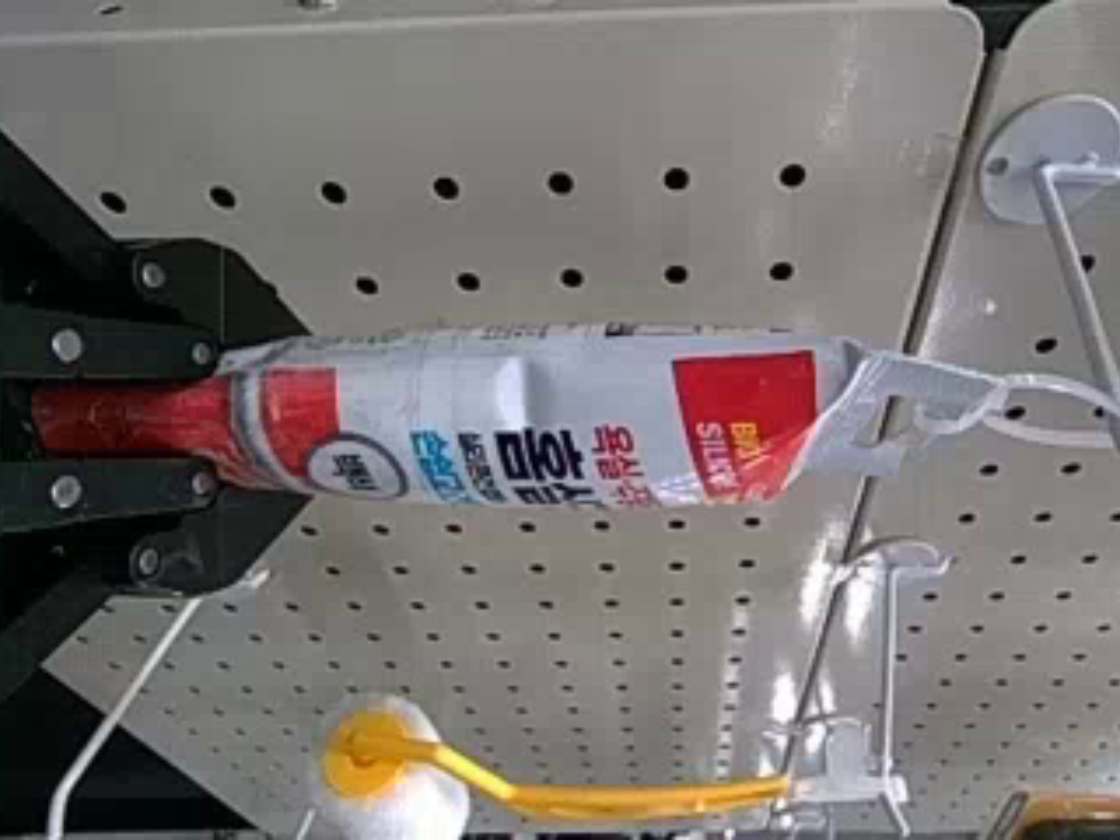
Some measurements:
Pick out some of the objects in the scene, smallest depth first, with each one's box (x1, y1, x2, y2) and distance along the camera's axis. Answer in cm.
- yellow plastic object: [322, 710, 791, 819], 22.6 cm
- white metal hook: [770, 536, 952, 836], 30.4 cm

